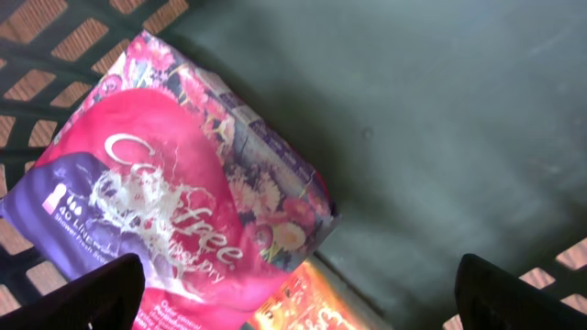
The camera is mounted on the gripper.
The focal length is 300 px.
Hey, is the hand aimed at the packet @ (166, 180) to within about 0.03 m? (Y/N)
N
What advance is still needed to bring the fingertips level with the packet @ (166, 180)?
Something like 1.7 in.
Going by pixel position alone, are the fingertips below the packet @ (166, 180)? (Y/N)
Y.
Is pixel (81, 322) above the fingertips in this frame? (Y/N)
N.
